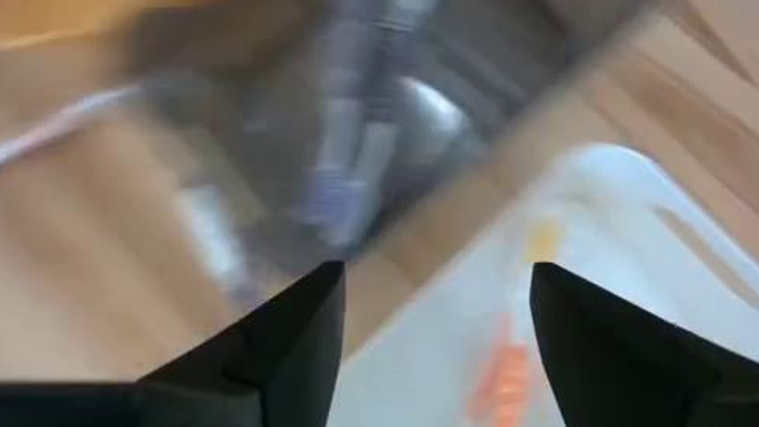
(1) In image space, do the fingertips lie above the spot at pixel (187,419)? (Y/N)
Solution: Y
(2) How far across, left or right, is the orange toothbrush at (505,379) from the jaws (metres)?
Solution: right by 0.05
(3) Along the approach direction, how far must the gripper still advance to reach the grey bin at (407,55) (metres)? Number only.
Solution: 0.18
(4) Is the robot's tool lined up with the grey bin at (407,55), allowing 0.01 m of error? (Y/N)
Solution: N
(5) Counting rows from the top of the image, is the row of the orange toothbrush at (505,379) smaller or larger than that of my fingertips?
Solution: larger
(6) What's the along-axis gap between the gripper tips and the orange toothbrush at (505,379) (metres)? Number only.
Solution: 0.11
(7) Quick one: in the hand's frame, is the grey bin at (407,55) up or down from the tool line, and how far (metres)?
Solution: up by 0.03
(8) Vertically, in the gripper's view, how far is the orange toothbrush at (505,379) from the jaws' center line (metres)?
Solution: down by 0.12
